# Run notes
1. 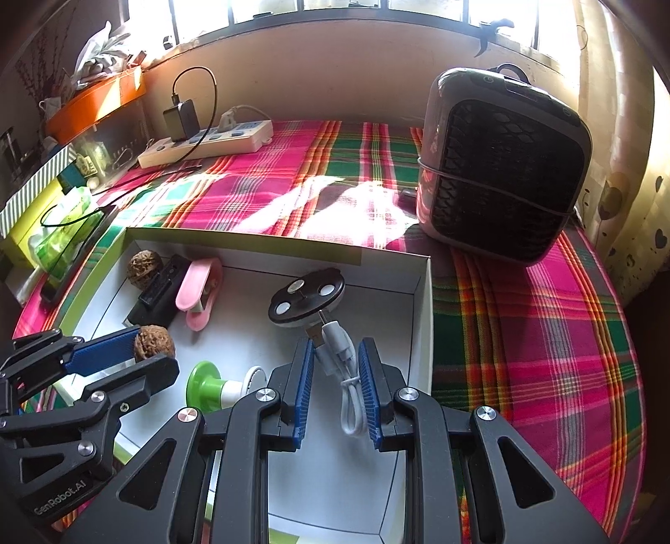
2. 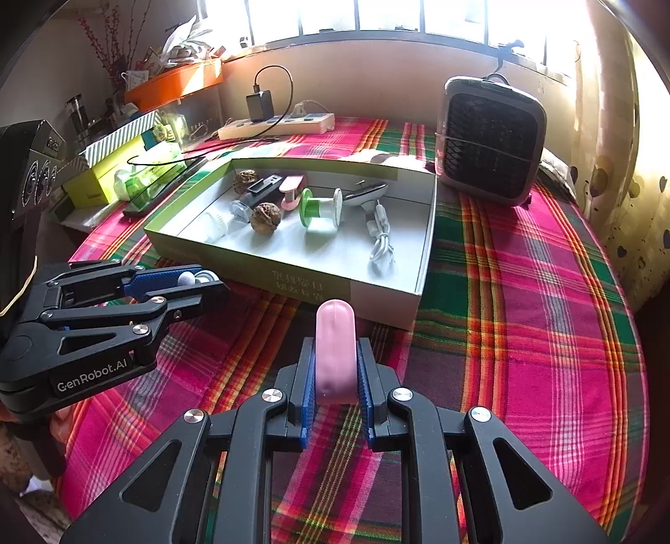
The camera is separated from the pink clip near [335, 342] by 11 cm.
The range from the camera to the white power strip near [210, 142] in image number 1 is 30 cm.
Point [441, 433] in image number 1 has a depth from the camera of 6 cm.
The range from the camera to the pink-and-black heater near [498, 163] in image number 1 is 12 cm.
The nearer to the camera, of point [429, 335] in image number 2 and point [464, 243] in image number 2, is point [429, 335] in image number 2.
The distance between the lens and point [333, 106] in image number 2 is 51 cm.
